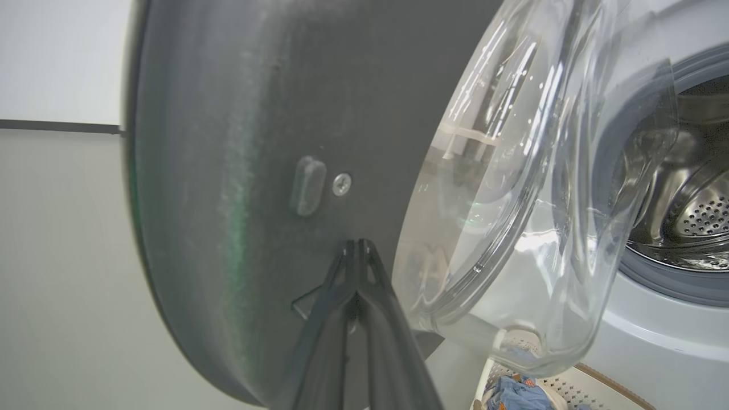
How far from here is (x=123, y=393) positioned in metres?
0.417

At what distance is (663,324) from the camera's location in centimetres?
39.8

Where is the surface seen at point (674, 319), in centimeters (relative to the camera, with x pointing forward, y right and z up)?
(38.9, 45.9, -17.7)

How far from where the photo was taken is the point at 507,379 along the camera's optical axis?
46.2 cm

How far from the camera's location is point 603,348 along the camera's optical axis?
1.462 ft

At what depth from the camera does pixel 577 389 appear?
1.493ft

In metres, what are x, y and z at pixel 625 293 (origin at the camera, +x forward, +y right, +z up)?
(0.419, 0.406, -0.145)

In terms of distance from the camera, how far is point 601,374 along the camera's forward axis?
460mm

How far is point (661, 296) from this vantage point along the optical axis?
39.2 centimetres

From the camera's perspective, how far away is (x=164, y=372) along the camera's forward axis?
457 millimetres

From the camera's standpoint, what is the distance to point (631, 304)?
0.417 m

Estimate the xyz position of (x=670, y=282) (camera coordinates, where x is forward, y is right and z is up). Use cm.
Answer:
(37.9, 43.9, -11.8)
